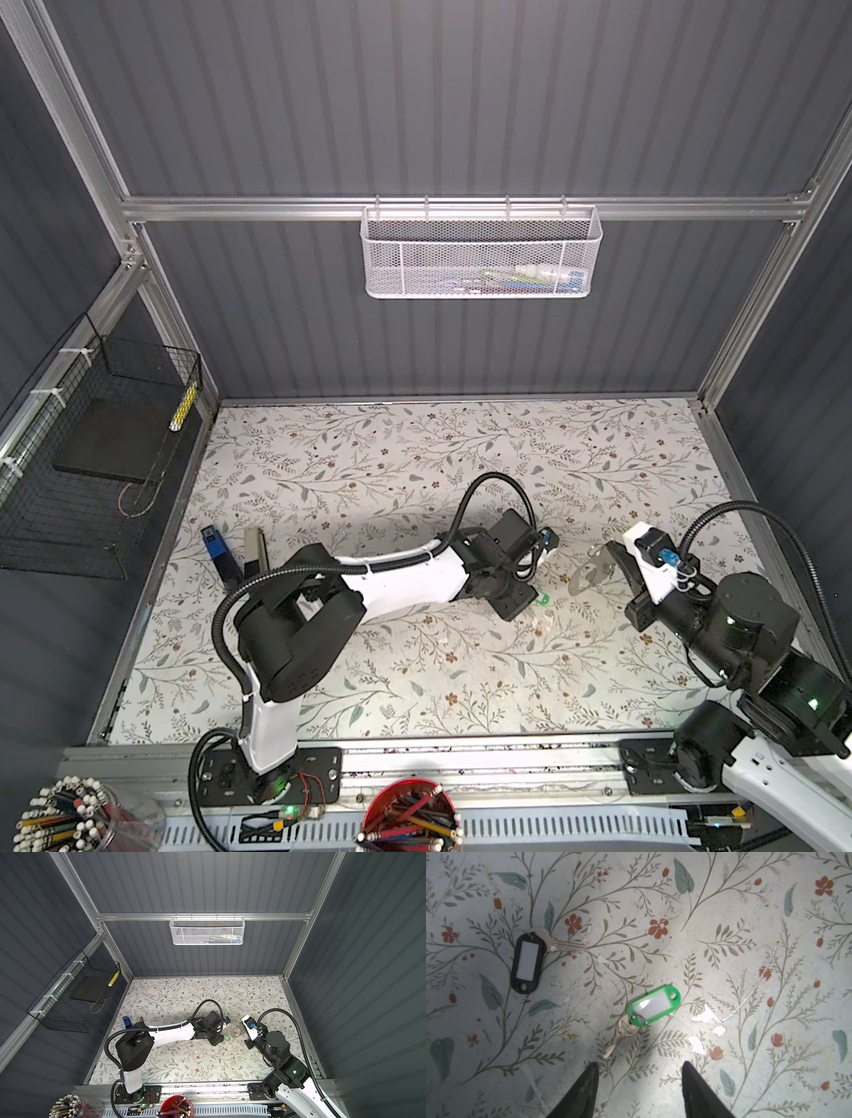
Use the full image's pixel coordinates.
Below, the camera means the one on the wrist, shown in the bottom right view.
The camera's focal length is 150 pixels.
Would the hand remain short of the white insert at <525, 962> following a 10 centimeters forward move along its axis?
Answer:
No.
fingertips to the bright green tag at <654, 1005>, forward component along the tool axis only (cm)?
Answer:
4.6
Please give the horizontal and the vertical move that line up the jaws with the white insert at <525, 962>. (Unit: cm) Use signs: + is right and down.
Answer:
[-9.5, -4.7]
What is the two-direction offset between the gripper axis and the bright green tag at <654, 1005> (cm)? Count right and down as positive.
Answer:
[+1.4, -1.6]
